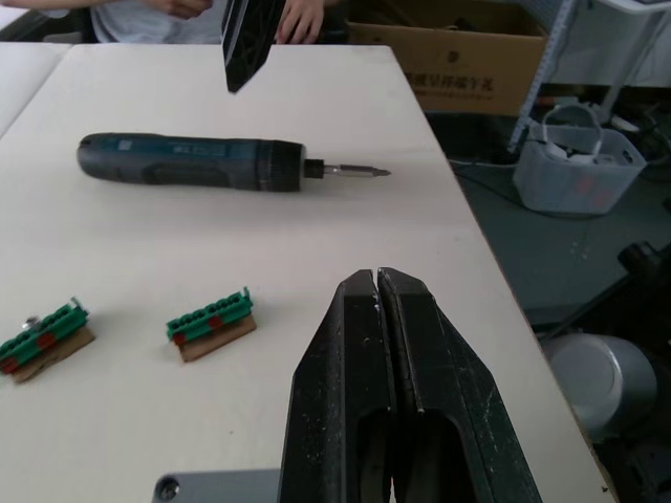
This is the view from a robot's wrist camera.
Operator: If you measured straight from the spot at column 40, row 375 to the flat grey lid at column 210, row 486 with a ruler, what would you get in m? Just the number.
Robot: 0.136
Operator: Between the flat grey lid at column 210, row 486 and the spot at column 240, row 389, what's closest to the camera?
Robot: flat grey lid at column 210, row 486
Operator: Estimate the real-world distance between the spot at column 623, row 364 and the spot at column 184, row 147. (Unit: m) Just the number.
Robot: 0.395
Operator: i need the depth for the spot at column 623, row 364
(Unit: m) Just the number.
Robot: 0.343
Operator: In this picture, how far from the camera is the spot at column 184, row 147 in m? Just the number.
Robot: 0.301
